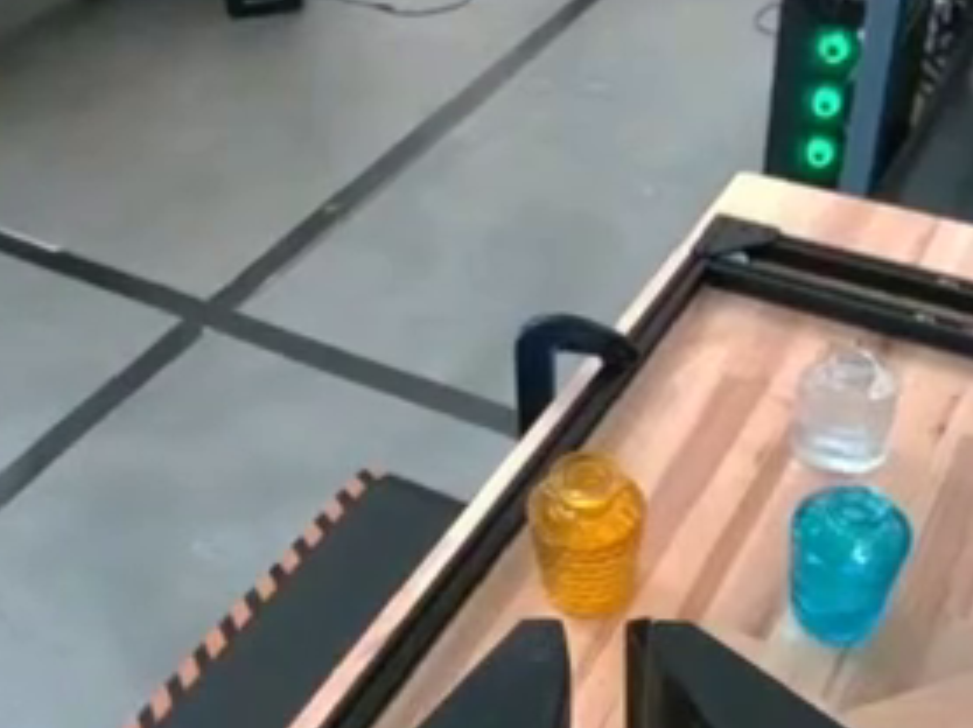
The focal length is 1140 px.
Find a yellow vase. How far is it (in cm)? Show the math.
Location: (589, 505)
Edges: (586, 453), (586, 614)
Span in the image = 614 − 453 = 161 px
True span ≈ 10.5 cm
Distance = focal length × true span ÷ span in the image = 1140 × 10.5 ÷ 161 = 74.3 cm
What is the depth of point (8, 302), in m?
2.533
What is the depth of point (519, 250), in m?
2.574
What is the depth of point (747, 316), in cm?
94.9
